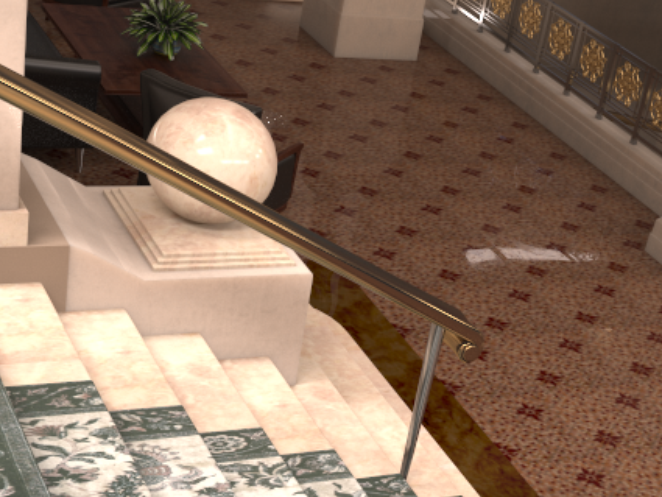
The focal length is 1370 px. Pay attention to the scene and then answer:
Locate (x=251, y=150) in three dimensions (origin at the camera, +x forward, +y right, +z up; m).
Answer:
(5.30, -0.29, 0.36)

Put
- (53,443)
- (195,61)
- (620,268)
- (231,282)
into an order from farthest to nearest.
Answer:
(195,61)
(620,268)
(231,282)
(53,443)

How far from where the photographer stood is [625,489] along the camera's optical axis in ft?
19.1

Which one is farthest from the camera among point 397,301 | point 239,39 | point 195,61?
point 239,39

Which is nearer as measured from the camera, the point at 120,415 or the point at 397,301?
the point at 120,415

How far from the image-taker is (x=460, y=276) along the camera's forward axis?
7508 mm

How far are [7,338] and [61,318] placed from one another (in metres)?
0.44

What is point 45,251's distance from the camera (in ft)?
16.1

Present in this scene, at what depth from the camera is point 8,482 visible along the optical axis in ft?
12.0

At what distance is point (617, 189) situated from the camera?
9.13 metres

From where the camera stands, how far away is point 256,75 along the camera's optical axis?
992 cm

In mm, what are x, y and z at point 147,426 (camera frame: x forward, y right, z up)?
(4460, -586, -572)

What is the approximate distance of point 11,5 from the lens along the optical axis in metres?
4.52

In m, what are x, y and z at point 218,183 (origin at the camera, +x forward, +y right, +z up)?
(4.45, -0.35, 0.20)

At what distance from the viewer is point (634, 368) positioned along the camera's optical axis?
22.5 ft

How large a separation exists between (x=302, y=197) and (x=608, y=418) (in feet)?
8.34

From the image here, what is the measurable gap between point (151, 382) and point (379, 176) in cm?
411

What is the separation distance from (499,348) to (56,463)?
3.26 meters

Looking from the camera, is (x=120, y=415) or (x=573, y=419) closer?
(x=120, y=415)

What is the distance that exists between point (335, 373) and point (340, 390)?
0.14 metres

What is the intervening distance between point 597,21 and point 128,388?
18.6m

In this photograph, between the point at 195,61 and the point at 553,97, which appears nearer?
the point at 195,61

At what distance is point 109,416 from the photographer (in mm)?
4257
